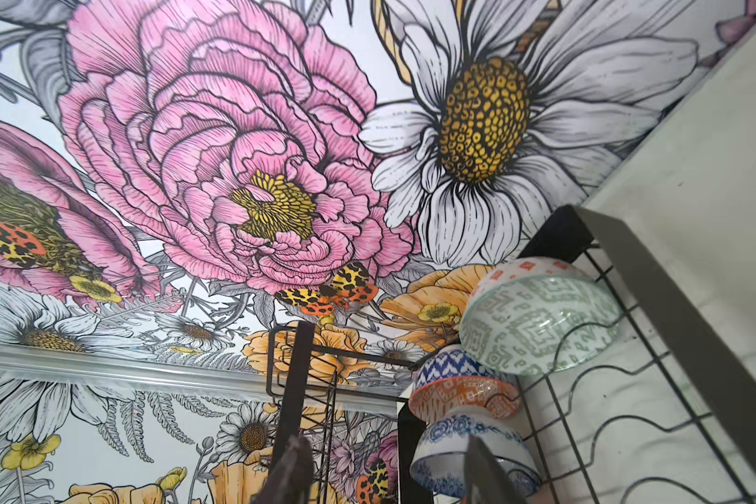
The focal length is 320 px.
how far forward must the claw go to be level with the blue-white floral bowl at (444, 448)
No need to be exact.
5in
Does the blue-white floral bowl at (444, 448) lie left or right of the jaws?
right
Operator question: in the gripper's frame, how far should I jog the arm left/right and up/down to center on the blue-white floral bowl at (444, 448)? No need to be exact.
right: 2in, down: 6in
